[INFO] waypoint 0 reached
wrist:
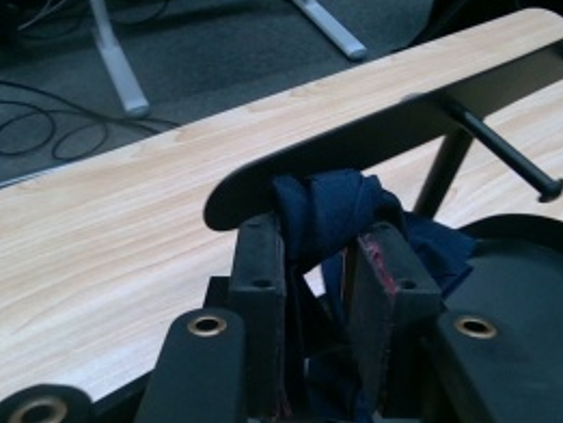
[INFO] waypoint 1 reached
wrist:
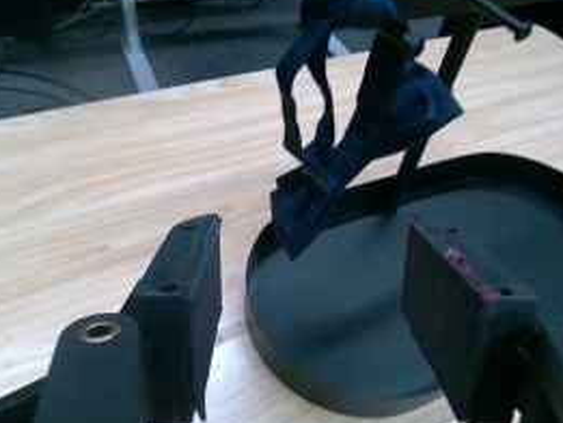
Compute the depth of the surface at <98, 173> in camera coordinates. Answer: 37.8 cm
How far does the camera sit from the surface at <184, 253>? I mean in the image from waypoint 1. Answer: 8.5 cm
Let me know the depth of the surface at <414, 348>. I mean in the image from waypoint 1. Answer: 30.2 cm
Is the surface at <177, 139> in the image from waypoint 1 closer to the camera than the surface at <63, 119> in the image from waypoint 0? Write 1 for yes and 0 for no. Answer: 1
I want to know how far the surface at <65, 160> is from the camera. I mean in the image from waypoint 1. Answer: 38.4 cm
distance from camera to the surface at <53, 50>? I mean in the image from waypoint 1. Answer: 163.2 cm
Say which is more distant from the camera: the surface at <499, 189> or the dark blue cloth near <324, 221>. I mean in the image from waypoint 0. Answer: the surface at <499, 189>
